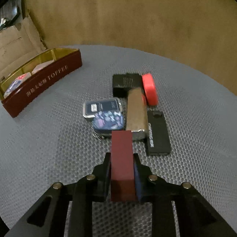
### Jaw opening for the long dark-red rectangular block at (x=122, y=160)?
0.8 inches

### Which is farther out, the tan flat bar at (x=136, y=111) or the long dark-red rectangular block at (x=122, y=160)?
the tan flat bar

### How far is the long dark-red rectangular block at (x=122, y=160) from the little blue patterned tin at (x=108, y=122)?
2.2 inches

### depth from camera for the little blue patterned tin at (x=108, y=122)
5.6 inches

